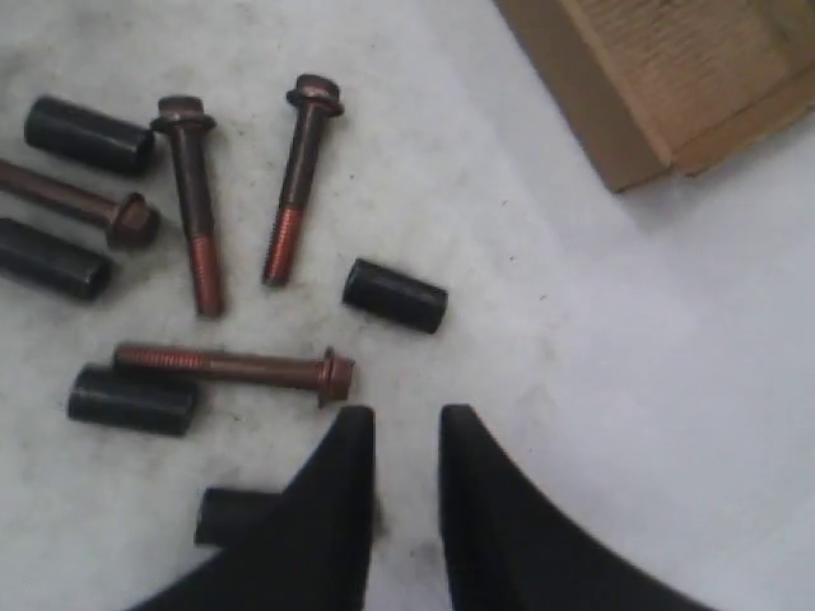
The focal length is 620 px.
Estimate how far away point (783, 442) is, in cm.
23.8
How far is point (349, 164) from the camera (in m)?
0.22
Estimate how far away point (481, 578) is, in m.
0.08
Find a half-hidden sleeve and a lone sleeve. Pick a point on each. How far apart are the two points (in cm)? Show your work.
Half-hidden sleeve: at (236, 516), depth ≈ 19.0 cm
Lone sleeve: at (396, 297), depth ≈ 20.7 cm
Difference in the image plane ≈ 8.1 cm
Depth difference = 20.7 - 19.0 = 1.7 cm
Total distance = sqrt(difference in the image plane^2 + depth difference^2) = sqrt(8.1^2 + 1.7^2) = 8.3 cm
